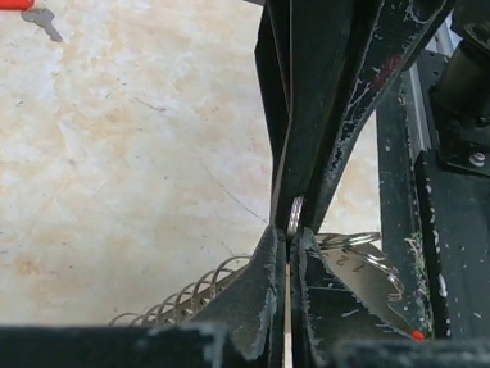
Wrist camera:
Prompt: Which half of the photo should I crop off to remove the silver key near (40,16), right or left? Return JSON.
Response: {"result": "left"}

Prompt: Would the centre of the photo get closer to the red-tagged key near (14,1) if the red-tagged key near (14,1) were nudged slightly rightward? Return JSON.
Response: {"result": "yes"}

